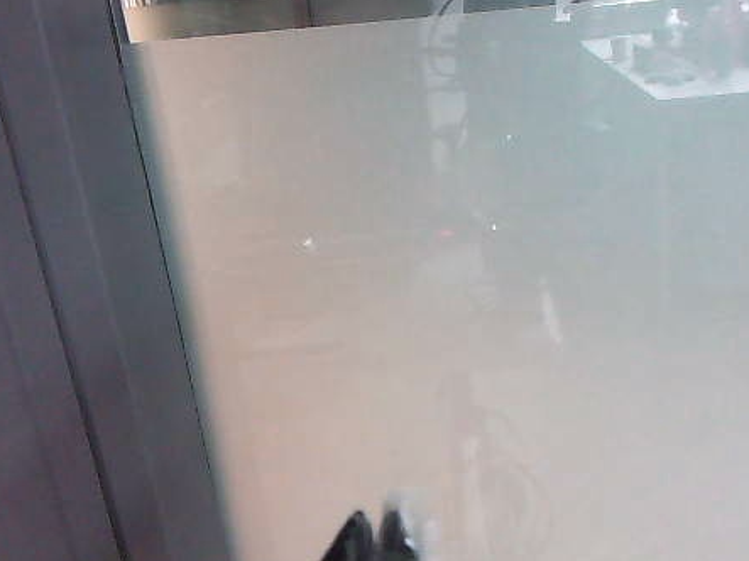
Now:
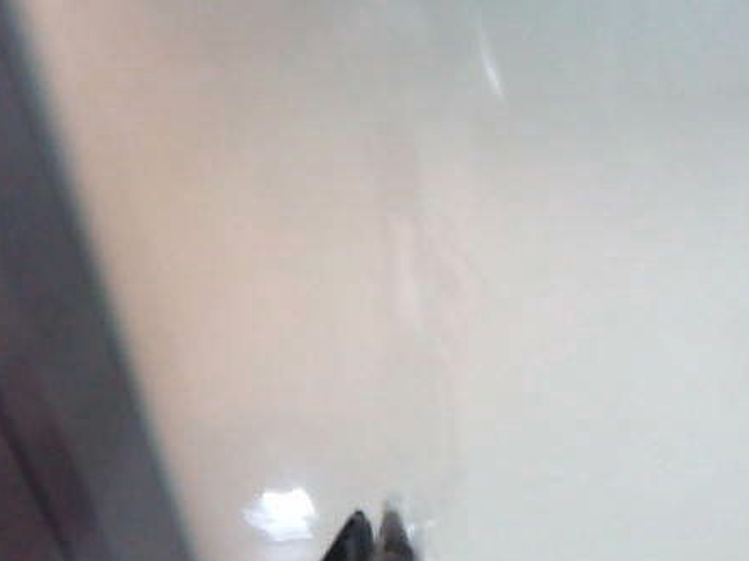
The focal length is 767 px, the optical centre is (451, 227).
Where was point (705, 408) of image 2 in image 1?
out of view
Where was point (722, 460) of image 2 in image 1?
out of view
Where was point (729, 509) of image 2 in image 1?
out of view
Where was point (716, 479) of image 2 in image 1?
out of view
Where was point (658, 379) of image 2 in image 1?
out of view
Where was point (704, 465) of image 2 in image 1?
out of view
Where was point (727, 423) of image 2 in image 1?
out of view
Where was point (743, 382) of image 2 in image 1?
out of view
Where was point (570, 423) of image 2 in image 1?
out of view
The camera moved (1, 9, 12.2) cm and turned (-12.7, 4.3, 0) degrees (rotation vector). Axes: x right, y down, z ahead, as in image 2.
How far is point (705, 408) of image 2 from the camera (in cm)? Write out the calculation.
Match in image 1: out of view, so can't triangulate
Estimated depth ≈ 36.3 cm
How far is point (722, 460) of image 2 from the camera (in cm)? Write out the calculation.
Match in image 1: out of view, so can't triangulate
Estimated depth ≈ 37.7 cm
